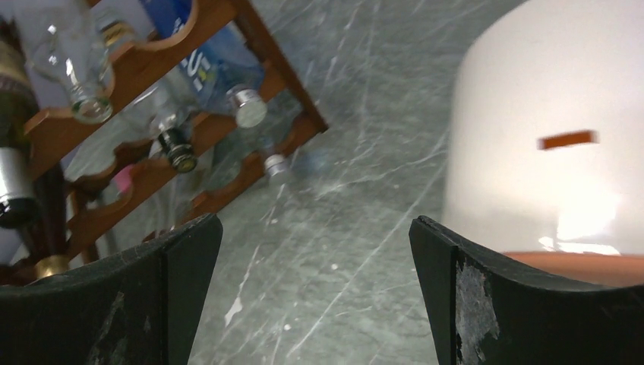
Is nudging the wine bottle located at 19,106 to the right in the camera frame the way to close the gap between it and the gripper?
=> yes
Between saying the rack located at 141,61 is on the photo's right and saying it is on the photo's left, which is the mistake, the second or the first?
=> the first
Is the gripper's right side, from the camera's view, the side facing the wine bottle located at 19,106?
=> no
